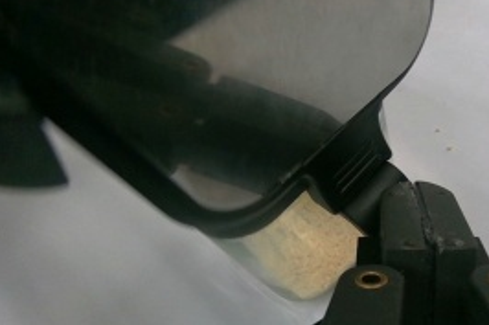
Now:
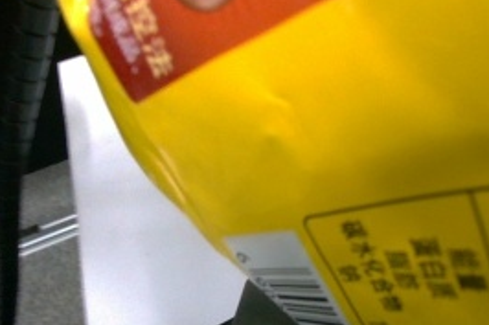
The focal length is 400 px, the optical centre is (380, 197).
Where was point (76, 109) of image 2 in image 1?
out of view
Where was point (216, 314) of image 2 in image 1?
out of view
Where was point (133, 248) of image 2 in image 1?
out of view
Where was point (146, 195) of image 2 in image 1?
out of view
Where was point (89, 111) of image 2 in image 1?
out of view
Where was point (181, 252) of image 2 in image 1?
out of view
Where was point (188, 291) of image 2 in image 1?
out of view
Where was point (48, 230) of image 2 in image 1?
out of view
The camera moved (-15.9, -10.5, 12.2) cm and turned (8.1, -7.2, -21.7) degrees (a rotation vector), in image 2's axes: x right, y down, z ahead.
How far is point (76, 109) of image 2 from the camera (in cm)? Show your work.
In image 1: out of view, so can't triangulate
Depth ≈ 25.7 cm
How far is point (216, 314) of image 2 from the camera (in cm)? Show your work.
In image 1: out of view, so can't triangulate
Depth ≈ 15.6 cm
